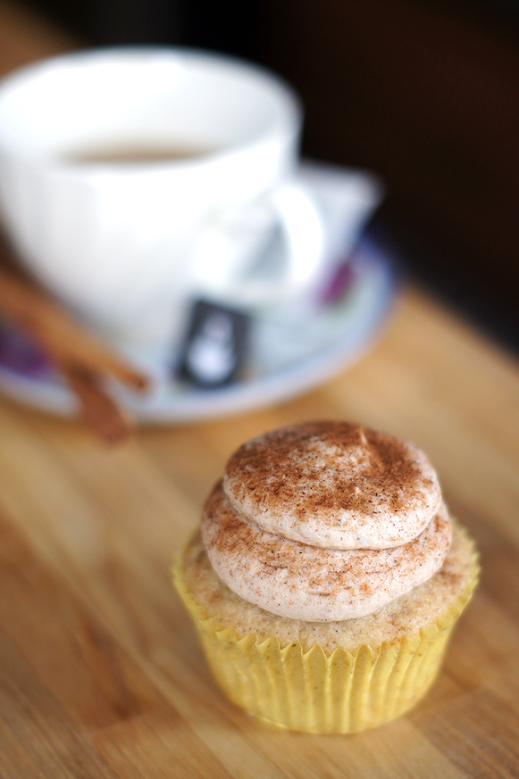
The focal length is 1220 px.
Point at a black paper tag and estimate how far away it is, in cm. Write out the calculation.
Pixel: (213, 344)
Edges: (204, 386), (223, 306)
Size in the image = sqrt((223 - 204)**2 + (386 - 306)**2) = 82 px
Real size ~ 2.7 cm
Distance = focal length * real size / size in the image = 1220 * 2.7 / 82 = 40.2 cm
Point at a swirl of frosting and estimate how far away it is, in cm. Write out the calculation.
Pixel: (315, 567)
Edges: (208, 554), (430, 575)
Size in the image = sqrt((430 - 208)**2 + (575 - 554)**2) = 223 px
Real size ~ 4.8 cm
Distance = focal length * real size / size in the image = 1220 * 4.8 / 223 = 26.3 cm
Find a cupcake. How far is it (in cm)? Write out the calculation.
Pixel: (326, 576)
Edges: (315, 732), (337, 424)
Size in the image = sqrt((337 - 315)**2 + (732 - 424)**2) = 309 px
Real size ~ 6.9 cm
Distance = focal length * real size / size in the image = 1220 * 6.9 / 309 = 27.2 cm
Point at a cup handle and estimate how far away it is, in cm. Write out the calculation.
Pixel: (249, 280)
Edges: (197, 287), (320, 216)
Size in the image = sqrt((320 - 197)**2 + (287 - 216)**2) = 142 px
Real size ~ 4.6 cm
Distance = focal length * real size / size in the image = 1220 * 4.6 / 142 = 39.5 cm
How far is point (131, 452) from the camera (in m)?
0.378
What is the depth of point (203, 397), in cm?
38.2
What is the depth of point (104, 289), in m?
0.410
